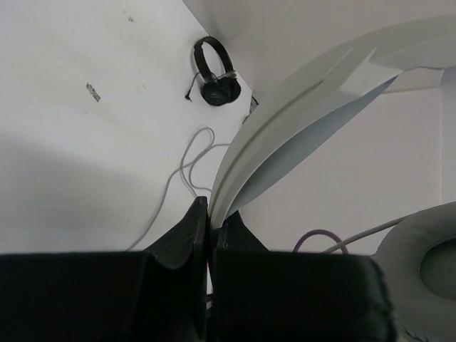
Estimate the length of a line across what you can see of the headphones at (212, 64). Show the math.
Actual span ≈ 16.8 cm
Opposite edges: (203, 37), (225, 103)
Apparent span = √((225 - 203)² + (103 - 37)²) = 70 px
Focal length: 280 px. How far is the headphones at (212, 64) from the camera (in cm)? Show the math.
Depth = focal length × actual span / apparent span = 280 × 16.8 / 70 = 67.2 cm
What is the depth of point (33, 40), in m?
0.37
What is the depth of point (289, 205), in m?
0.92
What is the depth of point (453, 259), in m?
0.15
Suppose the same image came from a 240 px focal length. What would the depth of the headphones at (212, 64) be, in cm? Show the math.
Depth = focal length × actual span / apparent span = 240 × 16.8 / 70 = 57.6 cm
